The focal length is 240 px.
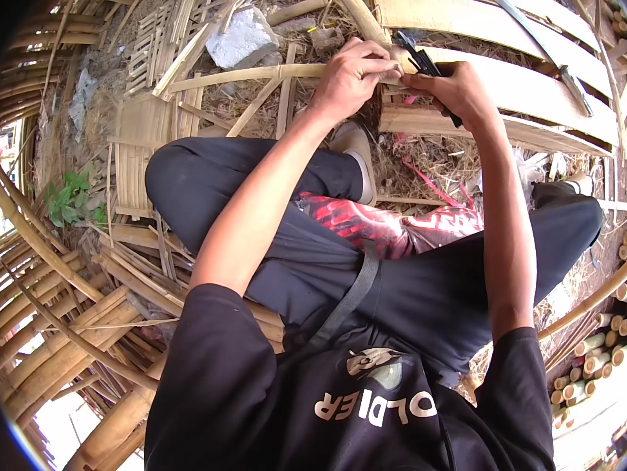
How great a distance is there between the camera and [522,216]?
0.651 feet

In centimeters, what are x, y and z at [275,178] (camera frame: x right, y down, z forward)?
(-4.5, -6.5, 27.0)

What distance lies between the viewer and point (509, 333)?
0.655 feet

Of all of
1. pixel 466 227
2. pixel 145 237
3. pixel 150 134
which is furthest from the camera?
pixel 145 237

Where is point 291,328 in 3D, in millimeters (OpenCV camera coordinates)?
(-39, 158, 390)

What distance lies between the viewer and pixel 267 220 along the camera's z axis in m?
0.277

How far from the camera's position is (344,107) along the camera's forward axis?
0.268 metres

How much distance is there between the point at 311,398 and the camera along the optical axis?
0.196 m

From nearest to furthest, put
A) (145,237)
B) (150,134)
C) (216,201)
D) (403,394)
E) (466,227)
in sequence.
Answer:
(403,394)
(216,201)
(466,227)
(150,134)
(145,237)

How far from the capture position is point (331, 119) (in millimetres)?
278

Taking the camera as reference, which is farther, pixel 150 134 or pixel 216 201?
pixel 150 134

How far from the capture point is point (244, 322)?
0.238 meters

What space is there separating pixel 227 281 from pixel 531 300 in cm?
37.4

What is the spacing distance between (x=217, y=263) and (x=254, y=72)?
33.1cm

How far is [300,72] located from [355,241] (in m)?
0.322

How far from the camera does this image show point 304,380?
218 millimetres

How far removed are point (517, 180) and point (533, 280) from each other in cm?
12.9

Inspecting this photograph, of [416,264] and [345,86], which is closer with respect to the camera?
[345,86]

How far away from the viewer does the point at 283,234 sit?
0.338 metres

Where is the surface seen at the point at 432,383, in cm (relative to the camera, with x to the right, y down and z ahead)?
(14.9, 19.2, 23.9)

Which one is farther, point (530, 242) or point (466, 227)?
point (466, 227)

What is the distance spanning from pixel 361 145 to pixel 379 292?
42.6 cm

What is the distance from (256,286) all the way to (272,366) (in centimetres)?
14.0
